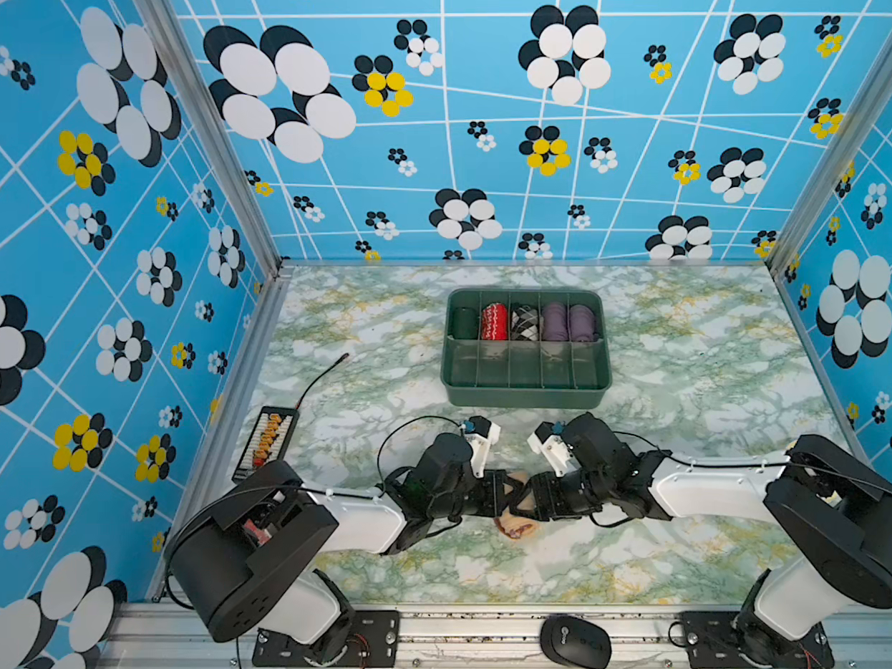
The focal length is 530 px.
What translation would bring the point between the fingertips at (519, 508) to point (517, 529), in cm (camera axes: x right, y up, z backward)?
-0.4, -2.2, 2.7
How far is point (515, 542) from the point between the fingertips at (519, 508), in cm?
5.0
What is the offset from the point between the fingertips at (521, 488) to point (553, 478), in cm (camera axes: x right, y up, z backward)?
4.3, 4.1, 7.7
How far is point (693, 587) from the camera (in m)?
0.798
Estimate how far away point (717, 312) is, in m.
1.135
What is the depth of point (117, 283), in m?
0.769
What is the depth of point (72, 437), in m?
0.692
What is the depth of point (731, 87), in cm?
94.3
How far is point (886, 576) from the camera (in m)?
0.435
